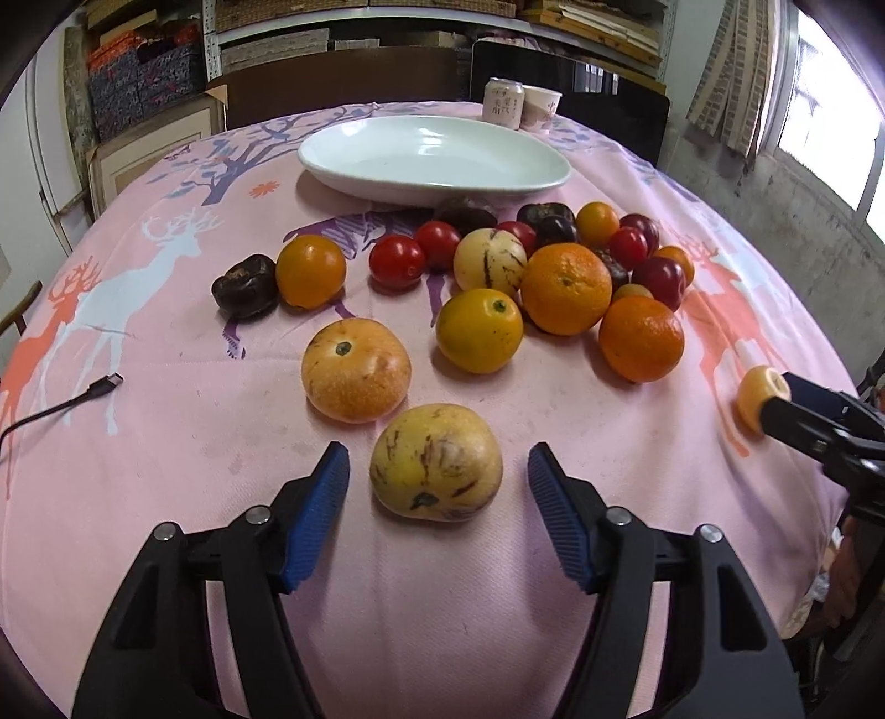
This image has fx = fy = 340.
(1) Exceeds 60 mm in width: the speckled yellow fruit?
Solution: no
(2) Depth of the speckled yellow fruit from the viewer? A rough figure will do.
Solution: 91 mm
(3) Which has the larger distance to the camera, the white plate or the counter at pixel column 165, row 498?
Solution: the white plate
